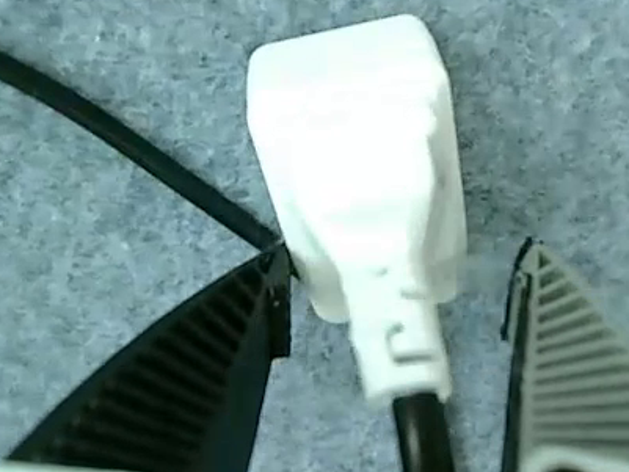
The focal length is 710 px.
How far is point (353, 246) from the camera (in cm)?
11.0
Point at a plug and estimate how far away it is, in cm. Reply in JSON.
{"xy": [350, 105], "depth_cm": 10.8}
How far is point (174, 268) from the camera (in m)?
0.14
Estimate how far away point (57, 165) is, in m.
0.13
